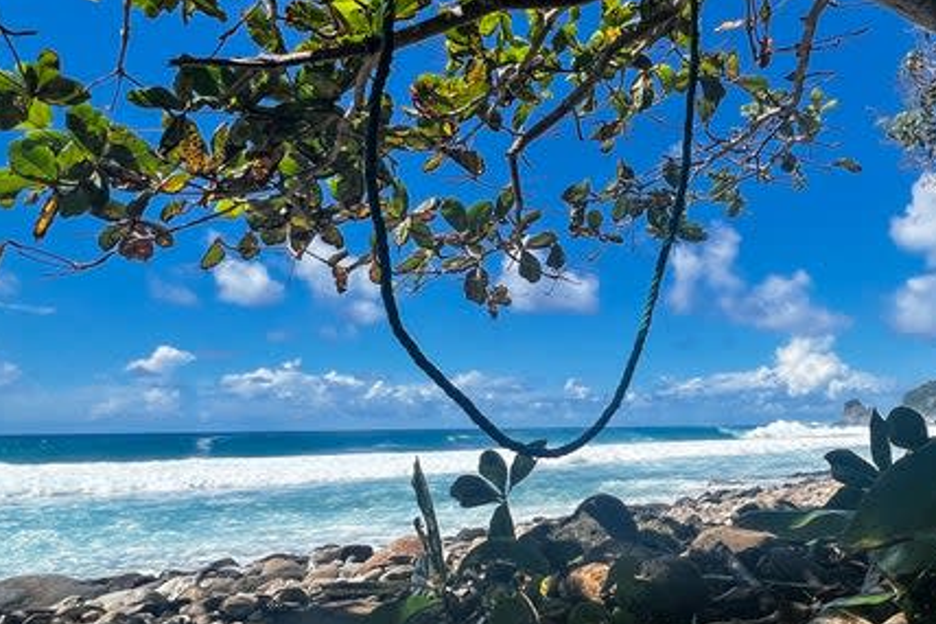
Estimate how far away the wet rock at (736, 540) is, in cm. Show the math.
Opposite edges: (696, 536), (767, 544)
Physical size ≈ 18.9 cm
Size in pixels = √((767 − 696)² + (544 − 536)²) = 71 px
Focal length ≈ 820 px
Depth = focal length × physical size / size in pixels = 820 × 18.9 / 71 = 218.3 cm
